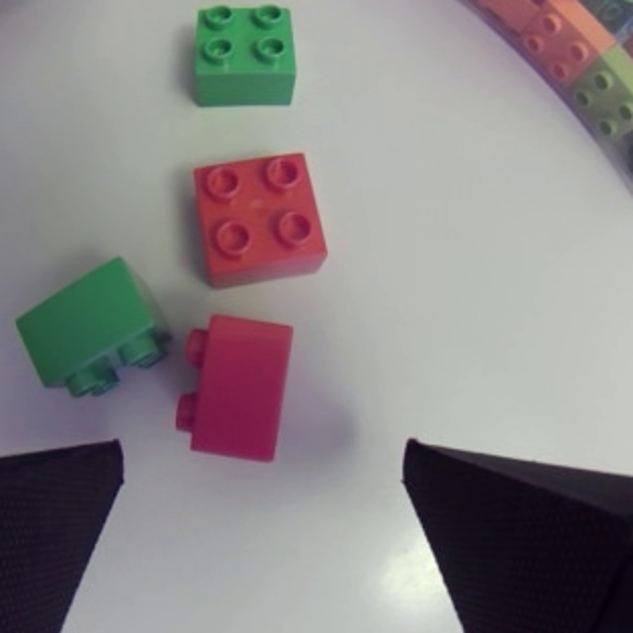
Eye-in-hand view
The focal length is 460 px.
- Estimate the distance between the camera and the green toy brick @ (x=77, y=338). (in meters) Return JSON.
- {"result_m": 0.102}
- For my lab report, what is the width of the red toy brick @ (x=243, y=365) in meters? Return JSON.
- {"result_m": 0.019}
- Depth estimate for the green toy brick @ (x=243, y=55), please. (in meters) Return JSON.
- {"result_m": 0.125}
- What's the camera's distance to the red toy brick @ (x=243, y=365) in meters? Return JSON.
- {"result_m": 0.104}
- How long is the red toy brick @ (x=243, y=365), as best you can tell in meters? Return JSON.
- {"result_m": 0.031}
